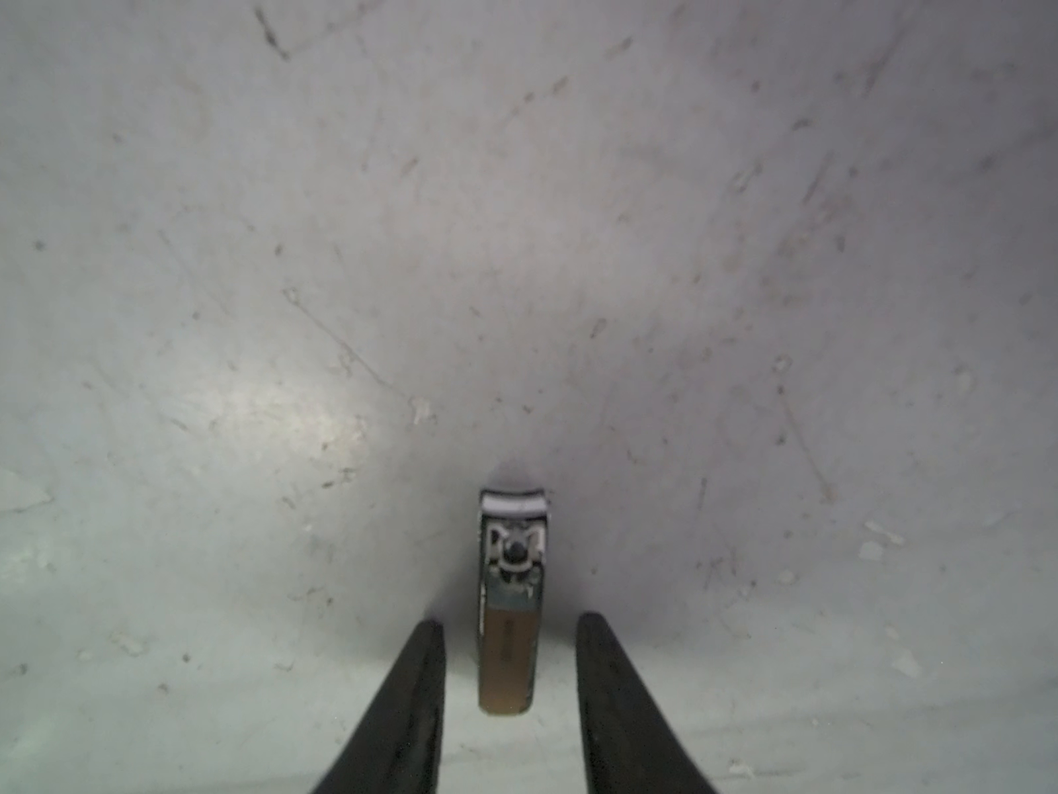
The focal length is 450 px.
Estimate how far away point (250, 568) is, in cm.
9.0
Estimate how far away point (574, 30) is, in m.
0.06
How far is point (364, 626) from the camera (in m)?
0.10
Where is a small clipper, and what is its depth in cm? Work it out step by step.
Pixel: (512, 514)
Opposite edges: (479, 601), (542, 602)
Span in pixels = √((542 - 479)² + (602 - 601)²) = 63 px
Actual span ≈ 1.2 cm
Depth = focal length · actual span / span in pixels = 450 · 1.2 / 63 = 8.6 cm
